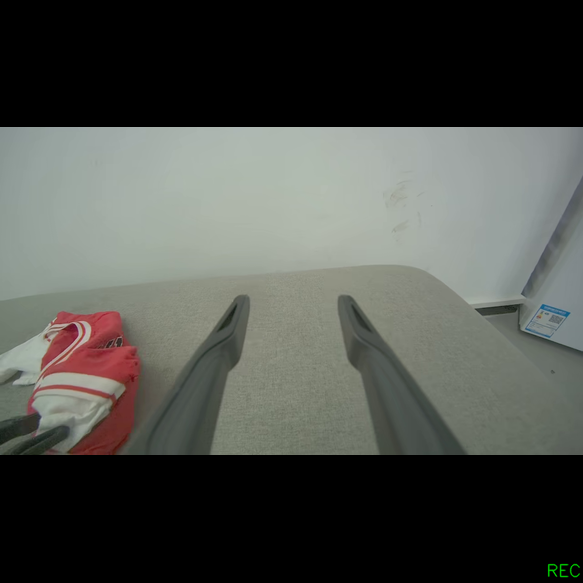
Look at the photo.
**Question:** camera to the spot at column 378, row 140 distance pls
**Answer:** Roughly 522 millimeters

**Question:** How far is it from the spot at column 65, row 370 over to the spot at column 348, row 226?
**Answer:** Roughly 617 millimeters

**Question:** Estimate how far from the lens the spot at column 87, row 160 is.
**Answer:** Roughly 510 millimeters

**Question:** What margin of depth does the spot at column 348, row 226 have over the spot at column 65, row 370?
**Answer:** Roughly 433 millimeters

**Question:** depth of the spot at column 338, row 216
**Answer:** Roughly 607 millimeters

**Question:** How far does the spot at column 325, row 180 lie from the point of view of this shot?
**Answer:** Roughly 559 millimeters

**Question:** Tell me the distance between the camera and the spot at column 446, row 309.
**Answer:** Roughly 351 millimeters

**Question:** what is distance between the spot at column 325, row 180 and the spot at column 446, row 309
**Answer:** Roughly 404 millimeters

